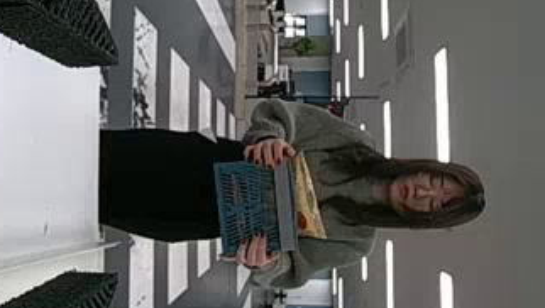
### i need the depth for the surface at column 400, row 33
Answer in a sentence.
Looking through the camera, the surface at column 400, row 33 is about 5.79m away.

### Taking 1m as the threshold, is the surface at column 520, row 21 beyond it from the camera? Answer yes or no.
yes

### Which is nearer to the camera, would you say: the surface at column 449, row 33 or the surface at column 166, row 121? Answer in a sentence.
Of the surface at column 449, row 33 and the surface at column 166, row 121, nearest the camera position is the surface at column 166, row 121.

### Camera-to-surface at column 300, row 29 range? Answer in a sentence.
The camera is separated from the surface at column 300, row 29 by 12.00m.

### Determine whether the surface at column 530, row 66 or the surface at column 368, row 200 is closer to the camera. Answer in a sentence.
Of the surface at column 530, row 66 and the surface at column 368, row 200, the one in front from the camera's view is the surface at column 368, row 200.

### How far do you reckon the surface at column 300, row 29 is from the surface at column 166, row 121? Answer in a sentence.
distance from the surface at column 300, row 29 to the surface at column 166, row 121 is roughly 9.80m

